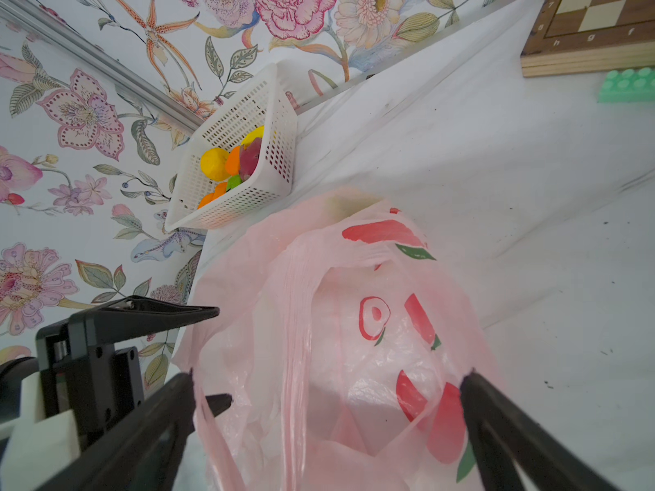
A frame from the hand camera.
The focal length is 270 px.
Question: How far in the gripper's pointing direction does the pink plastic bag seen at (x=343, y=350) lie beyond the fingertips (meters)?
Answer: The pink plastic bag: 0.187 m.

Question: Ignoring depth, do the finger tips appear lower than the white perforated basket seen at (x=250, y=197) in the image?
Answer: Yep.

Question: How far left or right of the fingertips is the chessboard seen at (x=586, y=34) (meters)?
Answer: Best guess: 0.244 m right.

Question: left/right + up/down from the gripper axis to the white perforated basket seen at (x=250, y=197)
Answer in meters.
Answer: It's 0.137 m left and 0.073 m down.

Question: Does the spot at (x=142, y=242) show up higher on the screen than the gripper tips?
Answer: Yep.

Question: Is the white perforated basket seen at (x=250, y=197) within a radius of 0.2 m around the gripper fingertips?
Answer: nope

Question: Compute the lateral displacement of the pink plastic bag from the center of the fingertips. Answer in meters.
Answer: From here, 0.021 m right.

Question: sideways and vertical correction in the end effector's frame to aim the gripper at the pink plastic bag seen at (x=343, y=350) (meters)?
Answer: Shift 0.021 m right and 0.187 m down.

